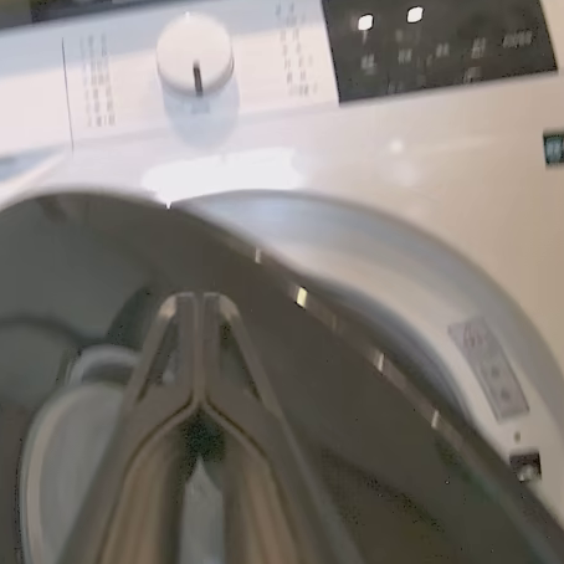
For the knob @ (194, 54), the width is 52 millimetres.
